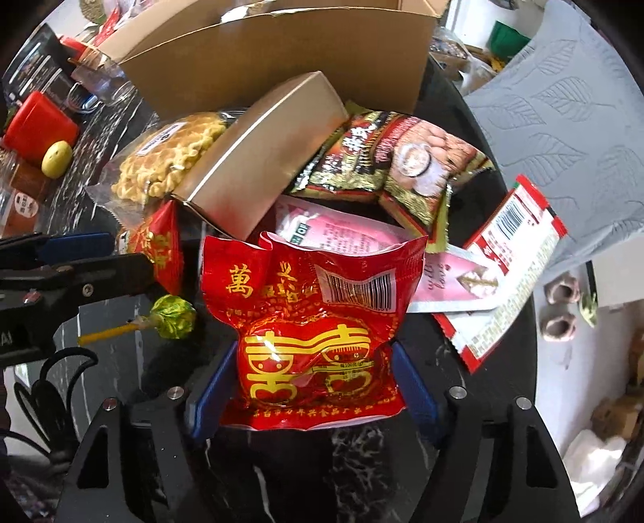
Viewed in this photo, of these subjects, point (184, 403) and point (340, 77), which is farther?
point (340, 77)

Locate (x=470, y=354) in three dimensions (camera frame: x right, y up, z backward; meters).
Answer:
(0.083, -0.043, -0.111)

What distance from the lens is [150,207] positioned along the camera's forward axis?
11.8 cm

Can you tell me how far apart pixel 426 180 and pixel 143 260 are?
13.3 centimetres

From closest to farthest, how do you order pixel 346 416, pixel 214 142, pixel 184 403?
pixel 184 403 < pixel 346 416 < pixel 214 142

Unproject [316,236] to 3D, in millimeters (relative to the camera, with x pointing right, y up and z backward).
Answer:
(0, 20, -127)

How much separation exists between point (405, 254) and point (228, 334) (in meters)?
0.105

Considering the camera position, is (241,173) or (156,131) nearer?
(241,173)

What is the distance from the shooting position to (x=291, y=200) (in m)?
0.136

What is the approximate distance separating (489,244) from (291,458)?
168 millimetres

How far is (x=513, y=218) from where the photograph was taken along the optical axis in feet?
0.389

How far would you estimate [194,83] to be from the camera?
132 millimetres

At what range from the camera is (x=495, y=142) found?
0.336 m

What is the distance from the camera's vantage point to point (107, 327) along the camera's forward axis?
14.1 cm

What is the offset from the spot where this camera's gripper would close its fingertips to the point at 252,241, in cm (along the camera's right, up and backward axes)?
(-3.6, 5.5, 0.0)

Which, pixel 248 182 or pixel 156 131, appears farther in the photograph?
pixel 156 131

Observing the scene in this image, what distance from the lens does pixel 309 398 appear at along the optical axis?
92 mm

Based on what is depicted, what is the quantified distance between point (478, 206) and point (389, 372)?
120 millimetres

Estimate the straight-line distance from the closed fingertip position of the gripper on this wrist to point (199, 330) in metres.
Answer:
0.071

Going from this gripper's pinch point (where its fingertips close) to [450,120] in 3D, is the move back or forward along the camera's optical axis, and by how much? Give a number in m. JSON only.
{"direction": "forward", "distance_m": 0.020}

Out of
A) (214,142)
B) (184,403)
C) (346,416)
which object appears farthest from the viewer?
(214,142)

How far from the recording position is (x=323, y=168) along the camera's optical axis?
0.121 meters

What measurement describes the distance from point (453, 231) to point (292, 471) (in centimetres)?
17.3

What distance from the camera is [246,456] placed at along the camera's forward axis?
0.116 meters

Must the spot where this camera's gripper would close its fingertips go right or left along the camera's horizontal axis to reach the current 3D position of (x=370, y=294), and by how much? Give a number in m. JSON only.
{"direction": "right", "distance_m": 0.018}

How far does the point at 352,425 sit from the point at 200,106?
26.2cm

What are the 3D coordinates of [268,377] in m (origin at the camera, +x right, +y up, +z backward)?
(-0.019, -0.040, -0.088)
